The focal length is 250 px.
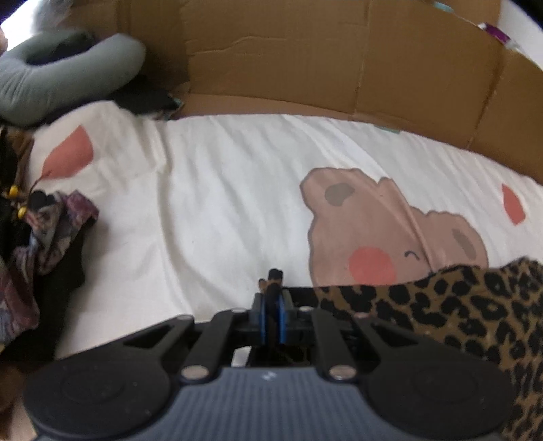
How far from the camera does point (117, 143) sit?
0.22 metres

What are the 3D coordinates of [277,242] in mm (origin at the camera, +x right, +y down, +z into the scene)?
(4, 3, 186)

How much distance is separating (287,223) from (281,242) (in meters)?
0.02

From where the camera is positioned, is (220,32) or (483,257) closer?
(483,257)

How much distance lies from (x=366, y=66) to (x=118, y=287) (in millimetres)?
405

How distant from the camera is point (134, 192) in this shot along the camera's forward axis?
0.20 metres

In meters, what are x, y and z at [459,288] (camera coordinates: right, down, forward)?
(0.152, 0.042, 0.155)

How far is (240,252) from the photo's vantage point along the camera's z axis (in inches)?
7.07

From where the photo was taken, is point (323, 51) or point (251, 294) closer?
point (251, 294)

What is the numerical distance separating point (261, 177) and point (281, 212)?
0.04m

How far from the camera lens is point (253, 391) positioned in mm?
49

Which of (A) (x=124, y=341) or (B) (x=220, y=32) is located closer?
(A) (x=124, y=341)

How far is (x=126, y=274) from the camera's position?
0.539 feet

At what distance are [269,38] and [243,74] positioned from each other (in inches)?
3.15

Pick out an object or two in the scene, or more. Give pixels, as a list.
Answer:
- leopard-print garment [458, 312]

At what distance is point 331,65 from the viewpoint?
0.30m

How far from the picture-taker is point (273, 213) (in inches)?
7.90

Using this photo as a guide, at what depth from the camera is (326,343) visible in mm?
69
